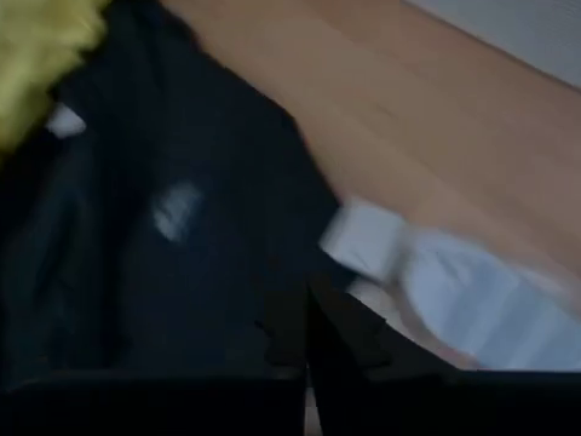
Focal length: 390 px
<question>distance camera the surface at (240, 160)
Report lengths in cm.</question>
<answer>25.5 centimetres</answer>
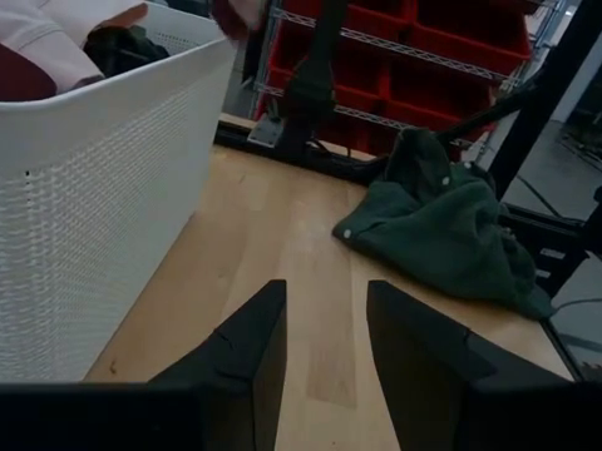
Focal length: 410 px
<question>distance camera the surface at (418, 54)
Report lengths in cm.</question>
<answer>203.4 centimetres</answer>
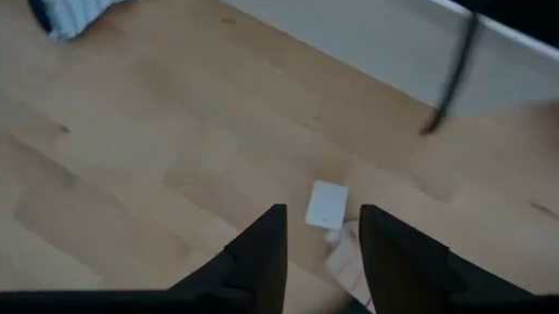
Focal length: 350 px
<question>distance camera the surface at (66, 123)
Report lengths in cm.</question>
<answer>42.1 centimetres</answer>
